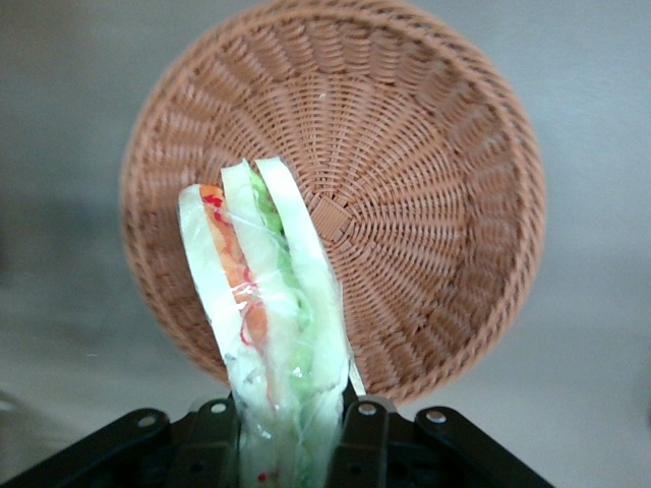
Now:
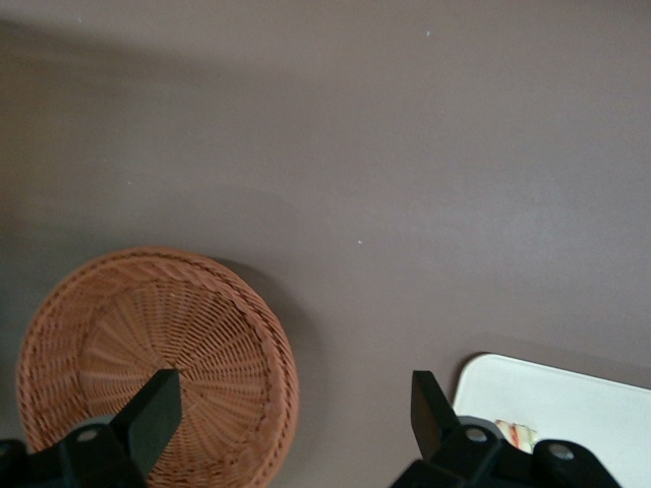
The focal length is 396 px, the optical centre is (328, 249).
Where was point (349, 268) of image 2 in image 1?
[591, 29]
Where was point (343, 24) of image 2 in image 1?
out of view
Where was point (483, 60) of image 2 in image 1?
out of view
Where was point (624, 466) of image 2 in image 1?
out of view
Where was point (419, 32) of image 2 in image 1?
out of view
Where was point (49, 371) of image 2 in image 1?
[160, 218]
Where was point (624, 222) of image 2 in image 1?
out of view
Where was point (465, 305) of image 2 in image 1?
out of view
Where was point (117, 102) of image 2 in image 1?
out of view
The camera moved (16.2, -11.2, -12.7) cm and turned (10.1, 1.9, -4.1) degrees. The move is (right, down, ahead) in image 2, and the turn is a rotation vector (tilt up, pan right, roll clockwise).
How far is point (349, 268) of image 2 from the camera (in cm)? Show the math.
Same point in image 1: (591, 29)
Lens distortion: small
Corrected for the turn = (591, 29) rotated by (-10.1, -1.9, 4.1) degrees = (566, 133)
Shift in x = 566 − 349 = 217 px
Pixels from centre = 566 − 328 = 238 px
Depth = (focal length × move right − pixels from centre × move ahead) / shift = (396 × 16.2 − 238 × (-12.7)) / 217 = (6415.2 − (-3022.6)) / 217 = 9437.8 / 217 = 43.5 cm
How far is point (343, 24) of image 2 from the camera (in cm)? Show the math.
Same point in image 1: out of view, so can't triangulate
Depth by eye ≈ 41.9 cm
